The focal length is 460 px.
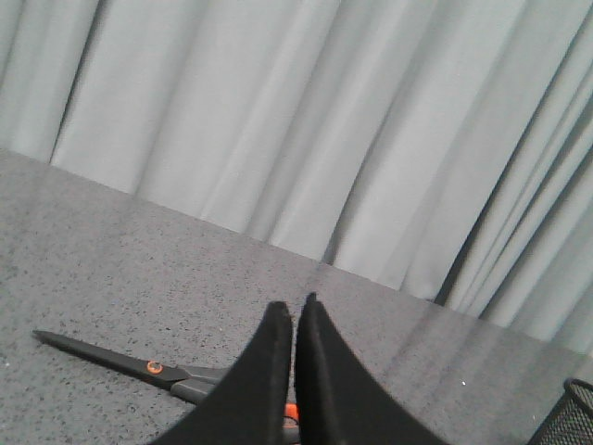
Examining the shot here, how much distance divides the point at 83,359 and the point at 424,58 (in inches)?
22.00

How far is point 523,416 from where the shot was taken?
1.760 feet

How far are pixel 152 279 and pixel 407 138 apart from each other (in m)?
0.416

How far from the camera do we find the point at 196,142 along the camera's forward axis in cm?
60.8

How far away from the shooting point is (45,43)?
1.666 ft

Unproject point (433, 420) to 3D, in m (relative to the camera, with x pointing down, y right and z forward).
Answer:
(0.203, 0.128, 0.433)

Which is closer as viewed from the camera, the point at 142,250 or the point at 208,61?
the point at 142,250

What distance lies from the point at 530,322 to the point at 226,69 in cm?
73.1

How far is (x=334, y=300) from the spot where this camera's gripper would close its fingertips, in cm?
48.0

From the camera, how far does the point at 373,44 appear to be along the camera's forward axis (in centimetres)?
59.3

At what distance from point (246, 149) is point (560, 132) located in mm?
502

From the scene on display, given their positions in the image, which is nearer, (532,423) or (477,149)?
(532,423)

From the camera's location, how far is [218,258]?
1.763 feet

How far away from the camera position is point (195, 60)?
1.895 ft

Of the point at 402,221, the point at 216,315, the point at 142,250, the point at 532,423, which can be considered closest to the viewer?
the point at 216,315

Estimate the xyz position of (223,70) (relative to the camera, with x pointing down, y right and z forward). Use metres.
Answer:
(-0.170, -0.094, 0.585)

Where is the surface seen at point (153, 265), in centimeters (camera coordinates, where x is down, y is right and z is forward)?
(6.1, -14.2, 45.2)

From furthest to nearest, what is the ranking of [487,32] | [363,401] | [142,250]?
[487,32] → [142,250] → [363,401]

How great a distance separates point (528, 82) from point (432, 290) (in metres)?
0.375

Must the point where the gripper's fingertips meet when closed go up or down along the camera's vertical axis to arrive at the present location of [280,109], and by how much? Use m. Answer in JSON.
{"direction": "up", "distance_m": 0.154}

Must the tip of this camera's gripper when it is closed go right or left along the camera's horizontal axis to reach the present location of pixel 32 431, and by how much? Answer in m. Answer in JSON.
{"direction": "left", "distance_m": 0.137}

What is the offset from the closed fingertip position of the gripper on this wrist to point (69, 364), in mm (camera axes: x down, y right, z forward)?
(68, -143, 175)

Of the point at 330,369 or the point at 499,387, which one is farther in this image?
the point at 499,387

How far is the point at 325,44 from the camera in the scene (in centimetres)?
60.4

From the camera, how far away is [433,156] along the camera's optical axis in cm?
67.3

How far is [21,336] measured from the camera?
29.3cm

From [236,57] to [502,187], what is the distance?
1.576 ft
